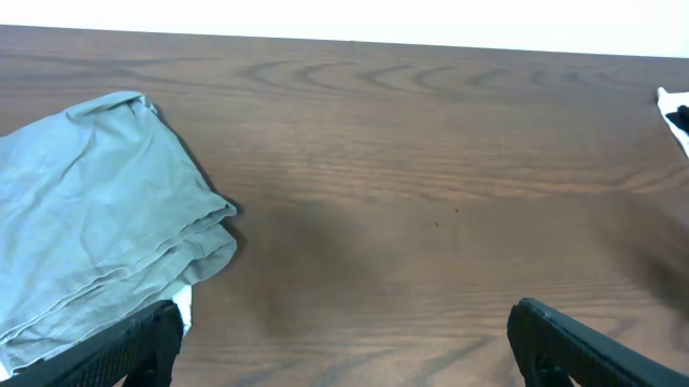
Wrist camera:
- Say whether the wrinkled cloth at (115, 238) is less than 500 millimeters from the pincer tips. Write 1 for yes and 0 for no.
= 1
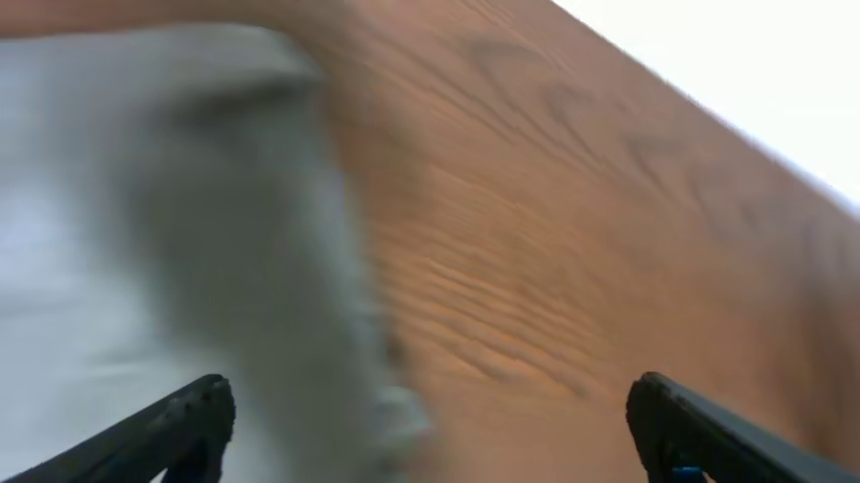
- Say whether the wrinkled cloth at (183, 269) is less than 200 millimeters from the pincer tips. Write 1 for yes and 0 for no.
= 1
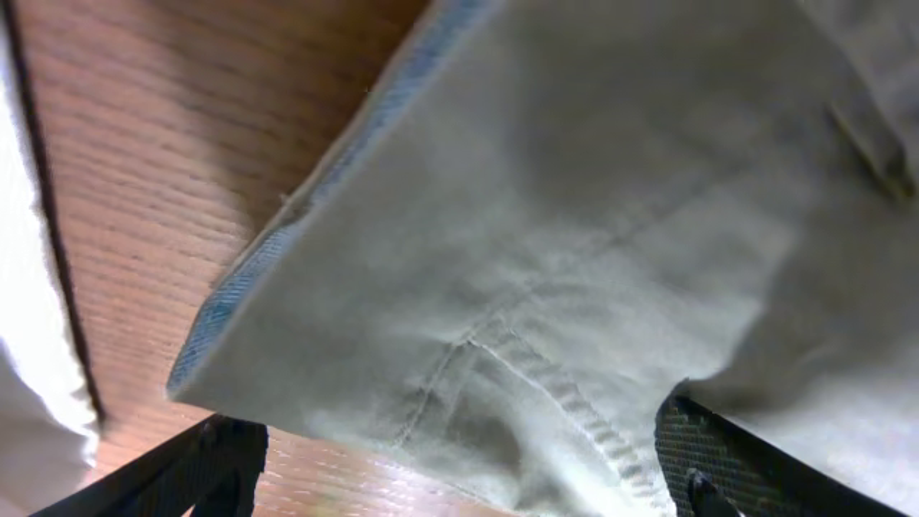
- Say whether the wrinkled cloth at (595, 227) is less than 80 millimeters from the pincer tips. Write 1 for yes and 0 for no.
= 1
